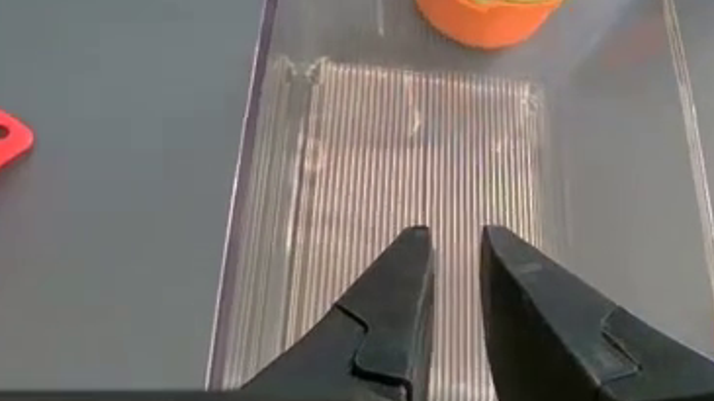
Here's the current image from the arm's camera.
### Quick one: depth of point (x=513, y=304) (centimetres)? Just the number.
8.3

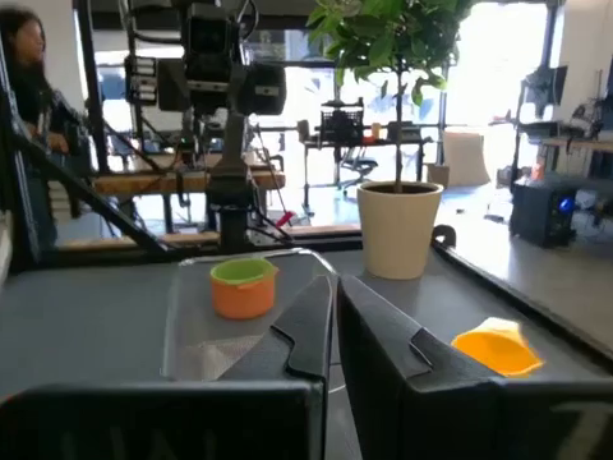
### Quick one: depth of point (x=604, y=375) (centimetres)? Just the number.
40.2

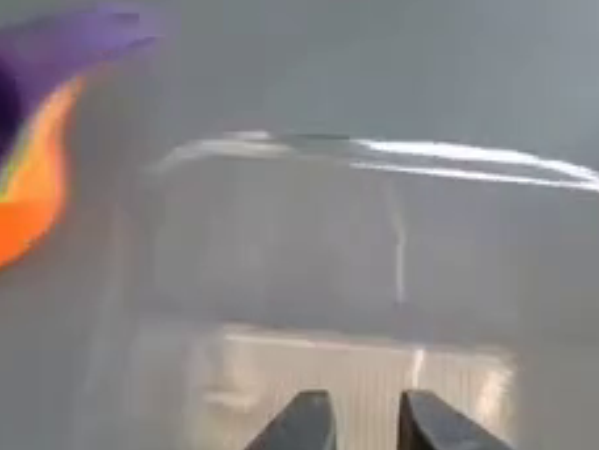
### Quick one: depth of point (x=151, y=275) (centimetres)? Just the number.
34.9

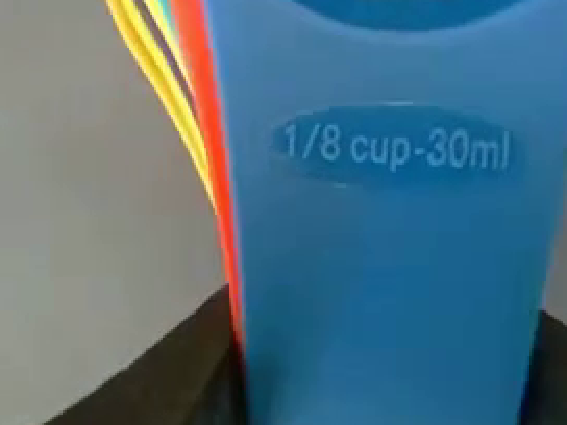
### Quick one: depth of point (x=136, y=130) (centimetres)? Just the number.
15.6

